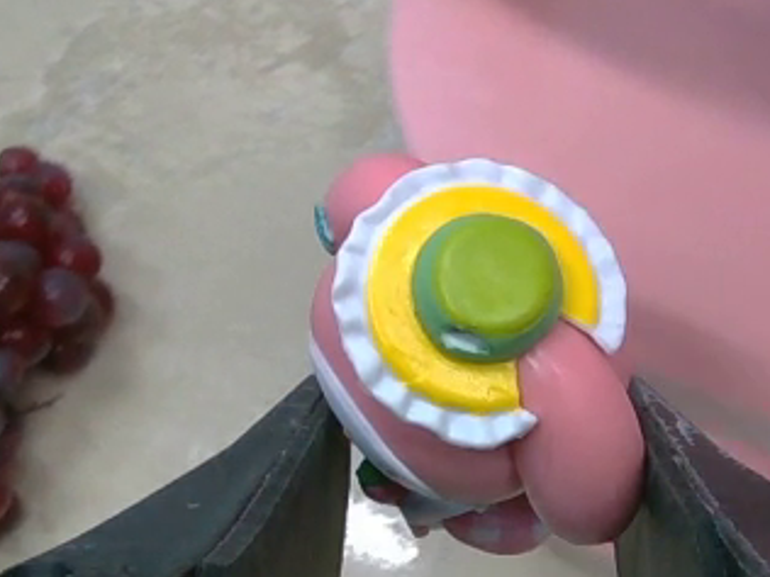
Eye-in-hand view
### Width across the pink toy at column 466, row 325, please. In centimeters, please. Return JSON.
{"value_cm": 3.6}

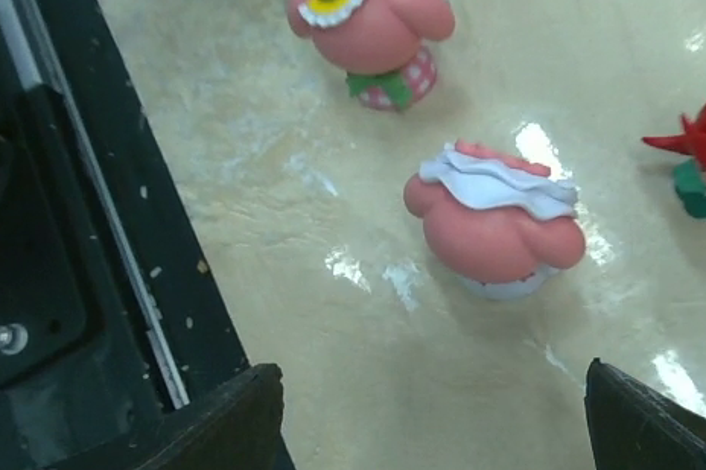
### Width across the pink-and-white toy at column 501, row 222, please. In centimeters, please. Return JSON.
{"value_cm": 4.1}

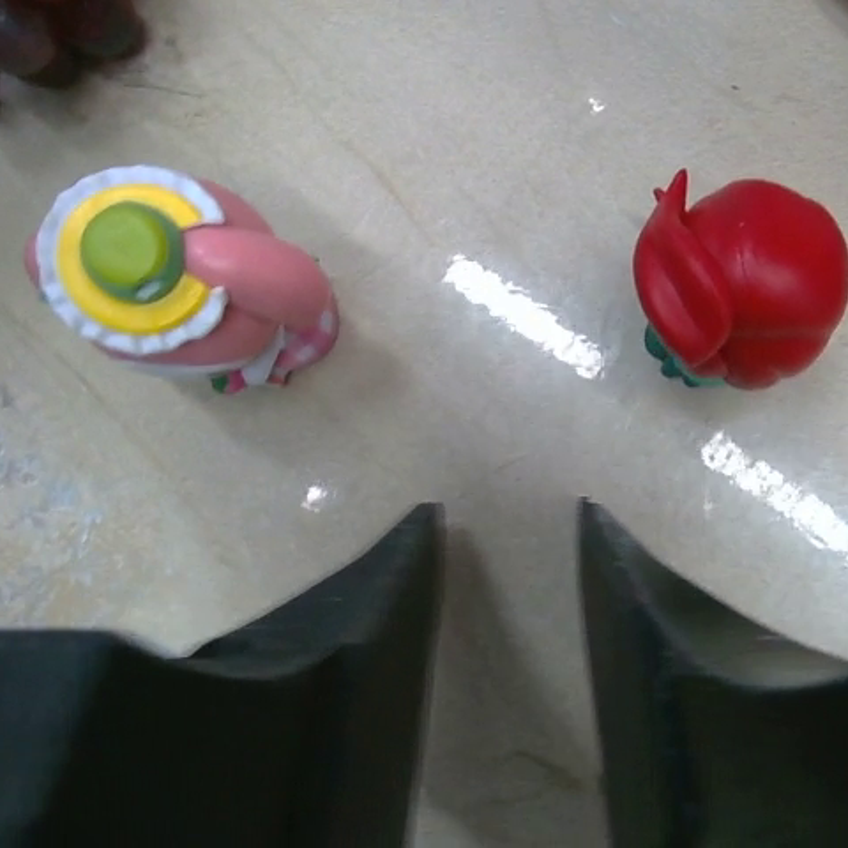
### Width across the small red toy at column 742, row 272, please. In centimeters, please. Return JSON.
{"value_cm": 3.3}

